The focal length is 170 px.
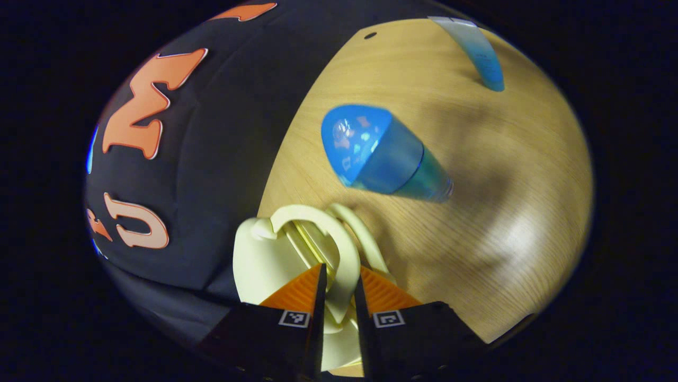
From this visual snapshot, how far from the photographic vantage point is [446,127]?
15.8 cm

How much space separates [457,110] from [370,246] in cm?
20.5

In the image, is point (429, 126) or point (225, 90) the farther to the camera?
point (225, 90)

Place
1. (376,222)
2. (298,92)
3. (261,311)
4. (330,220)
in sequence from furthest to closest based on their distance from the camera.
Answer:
(298,92) → (376,222) → (330,220) → (261,311)

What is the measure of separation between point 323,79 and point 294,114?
170 millimetres

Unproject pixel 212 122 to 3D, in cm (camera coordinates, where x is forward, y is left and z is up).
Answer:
(37.6, 39.1, 25.1)

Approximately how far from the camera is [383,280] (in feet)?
0.341

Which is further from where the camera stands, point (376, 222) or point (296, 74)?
point (296, 74)

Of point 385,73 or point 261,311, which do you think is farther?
point 385,73

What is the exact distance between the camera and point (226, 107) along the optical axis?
374 mm

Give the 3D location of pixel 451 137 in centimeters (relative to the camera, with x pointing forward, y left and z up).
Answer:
(15.5, -13.2, 7.5)

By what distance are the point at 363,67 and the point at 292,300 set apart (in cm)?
47.5

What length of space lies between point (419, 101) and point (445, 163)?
0.113 meters

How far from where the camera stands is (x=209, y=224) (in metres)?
0.506

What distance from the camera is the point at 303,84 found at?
0.431 m

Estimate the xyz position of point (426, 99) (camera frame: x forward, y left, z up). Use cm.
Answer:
(17.9, -12.3, 14.9)

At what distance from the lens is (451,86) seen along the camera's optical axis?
14.4 centimetres

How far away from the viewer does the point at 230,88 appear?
1.066ft

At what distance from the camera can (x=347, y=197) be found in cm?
27.8

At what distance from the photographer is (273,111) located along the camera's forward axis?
1.536ft

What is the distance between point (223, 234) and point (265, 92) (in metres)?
0.616

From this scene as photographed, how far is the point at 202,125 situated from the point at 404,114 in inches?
21.38

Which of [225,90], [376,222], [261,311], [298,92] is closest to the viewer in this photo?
[261,311]
